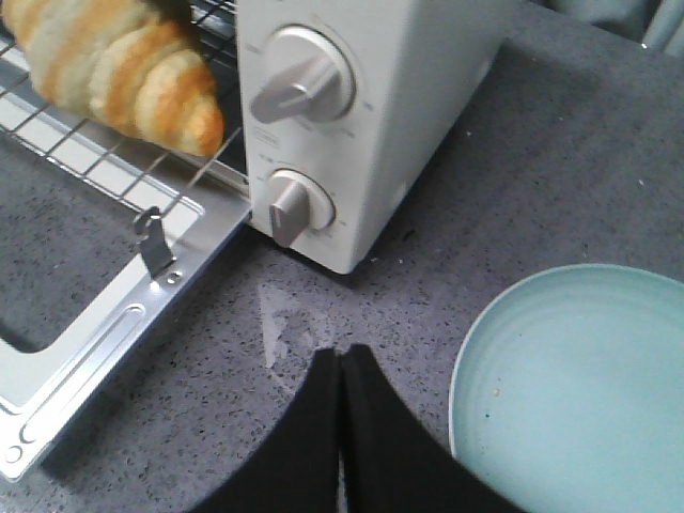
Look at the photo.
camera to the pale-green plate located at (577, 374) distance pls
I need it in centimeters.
30.3 cm.
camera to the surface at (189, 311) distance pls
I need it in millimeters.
301 mm.
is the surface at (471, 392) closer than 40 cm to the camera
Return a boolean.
True
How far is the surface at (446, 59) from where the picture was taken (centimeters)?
22.4 cm.
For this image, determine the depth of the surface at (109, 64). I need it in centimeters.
23.5 cm.
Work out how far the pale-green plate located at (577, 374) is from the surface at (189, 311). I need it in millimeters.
226 mm.
